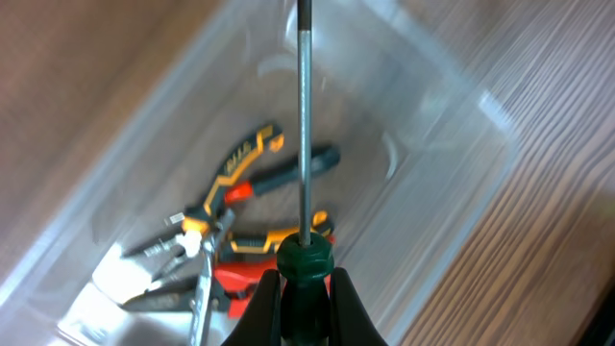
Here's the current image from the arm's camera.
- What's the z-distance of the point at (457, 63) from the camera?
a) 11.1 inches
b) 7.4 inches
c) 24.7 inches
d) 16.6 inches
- a) 11.1 inches
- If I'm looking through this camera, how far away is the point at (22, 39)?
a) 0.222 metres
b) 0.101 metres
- a) 0.222 metres
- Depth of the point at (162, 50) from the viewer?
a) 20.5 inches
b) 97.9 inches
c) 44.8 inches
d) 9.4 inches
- d) 9.4 inches
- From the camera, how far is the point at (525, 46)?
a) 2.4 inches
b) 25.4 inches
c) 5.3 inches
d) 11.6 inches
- d) 11.6 inches
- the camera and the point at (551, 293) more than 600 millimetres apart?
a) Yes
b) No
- b) No
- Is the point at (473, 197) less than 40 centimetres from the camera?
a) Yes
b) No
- a) Yes
